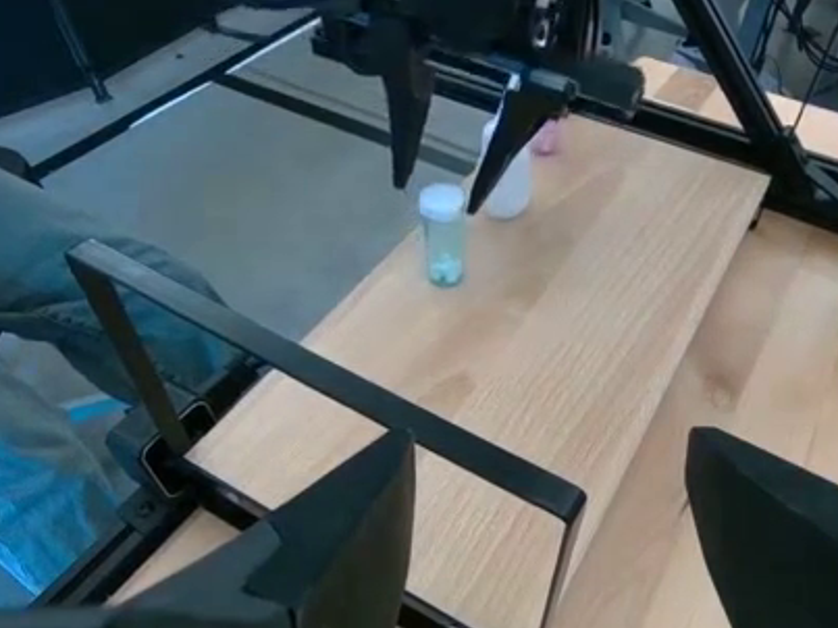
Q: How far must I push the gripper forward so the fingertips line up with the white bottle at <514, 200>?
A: 14.8 in
